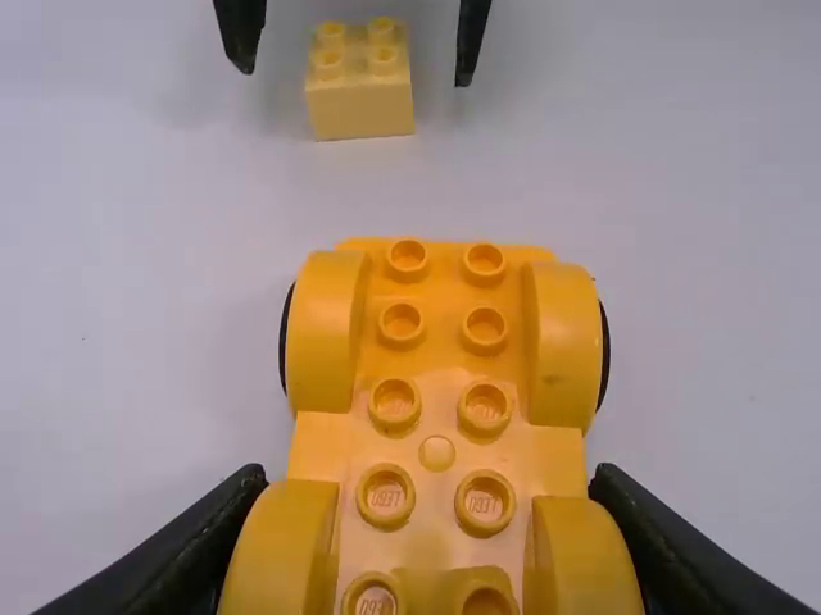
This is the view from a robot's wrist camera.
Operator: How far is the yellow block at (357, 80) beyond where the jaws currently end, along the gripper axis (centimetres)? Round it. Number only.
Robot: 10
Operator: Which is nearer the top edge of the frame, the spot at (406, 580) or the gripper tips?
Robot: the gripper tips
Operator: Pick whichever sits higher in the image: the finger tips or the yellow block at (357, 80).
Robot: the yellow block at (357, 80)
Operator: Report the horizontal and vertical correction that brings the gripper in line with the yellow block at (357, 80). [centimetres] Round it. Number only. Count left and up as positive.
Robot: (2, 7)
